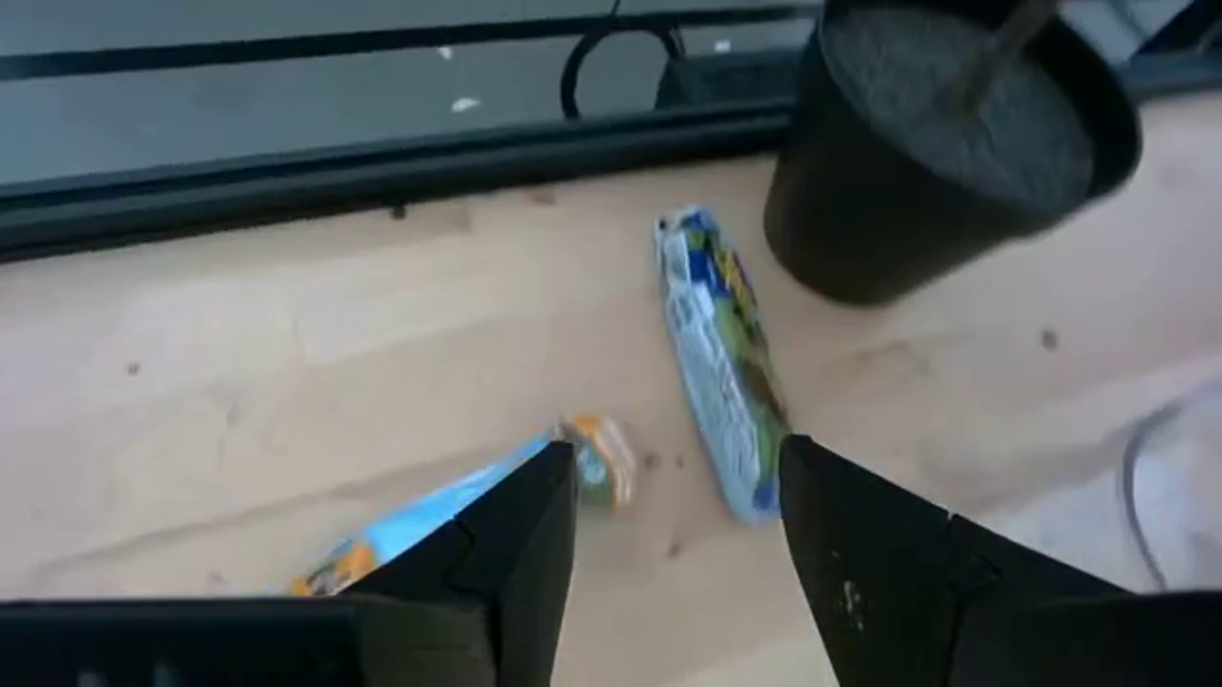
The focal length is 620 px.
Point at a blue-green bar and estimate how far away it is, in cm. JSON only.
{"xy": [722, 363], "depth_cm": 23.6}
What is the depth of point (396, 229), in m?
0.263
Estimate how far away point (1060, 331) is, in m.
0.301
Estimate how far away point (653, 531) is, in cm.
22.8
